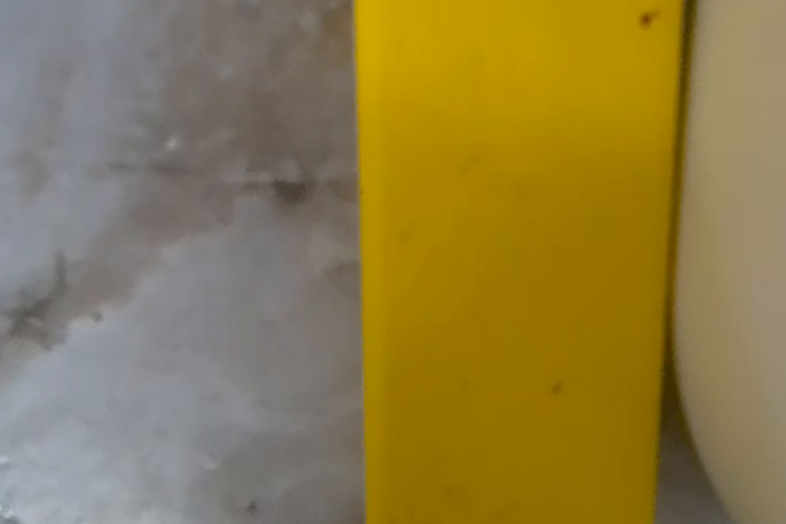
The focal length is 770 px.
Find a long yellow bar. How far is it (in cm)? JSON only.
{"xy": [519, 157], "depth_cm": 7.0}
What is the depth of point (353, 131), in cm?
8.3
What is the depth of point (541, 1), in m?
0.067
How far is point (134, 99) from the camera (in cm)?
8.1
